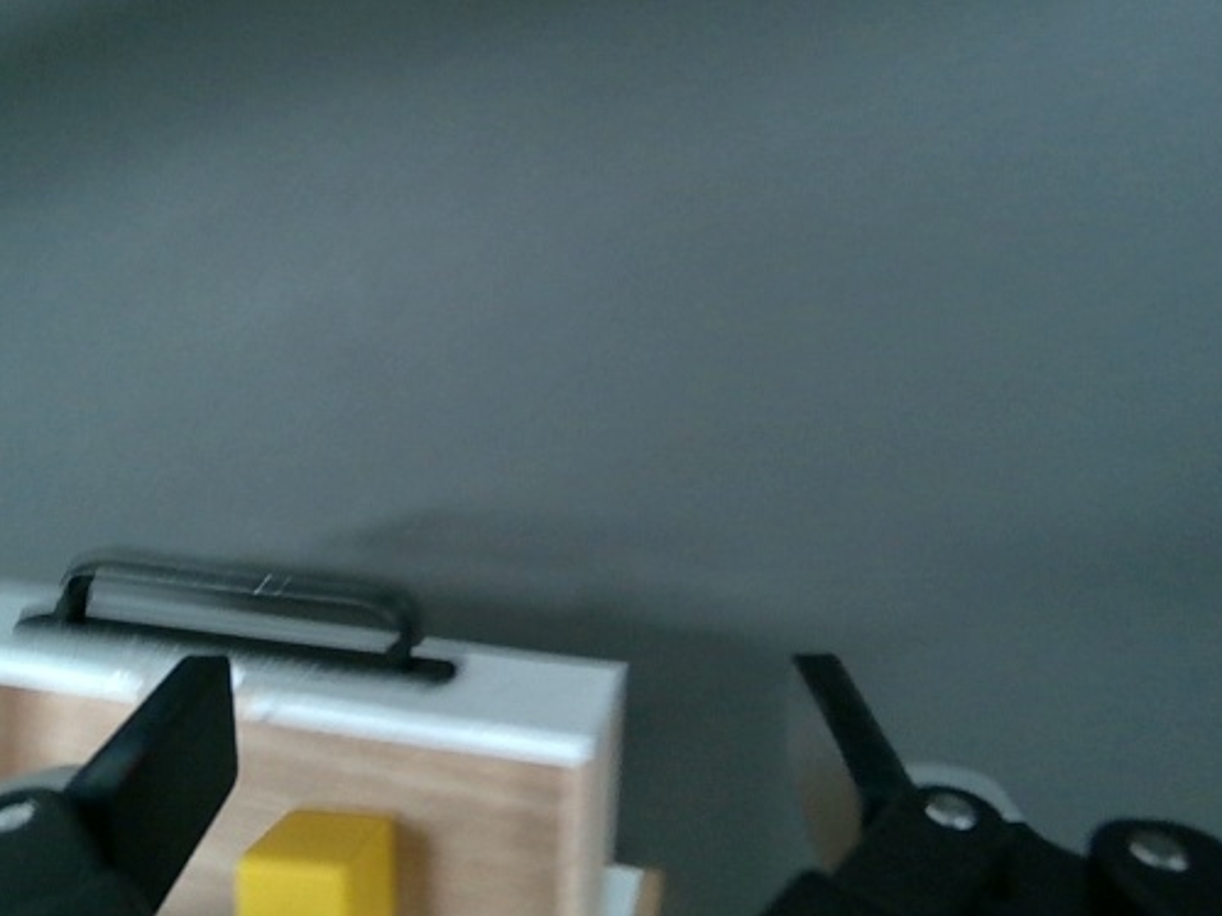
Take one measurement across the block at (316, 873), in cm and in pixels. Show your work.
True span ≈ 7.0 cm
Edges: (236, 873), (397, 873)
Apparent span = 397 - 236 = 161 px
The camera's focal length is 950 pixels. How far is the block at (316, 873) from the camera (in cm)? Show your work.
Depth = focal length × true span / apparent span = 950 × 7.0 / 161 = 41.3 cm
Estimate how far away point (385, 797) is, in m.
0.426
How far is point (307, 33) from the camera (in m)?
0.521
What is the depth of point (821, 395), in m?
0.481
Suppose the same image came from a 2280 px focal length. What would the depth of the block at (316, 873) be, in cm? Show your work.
Depth = focal length × true span / apparent span = 2280 × 7.0 / 161 = 99.1 cm
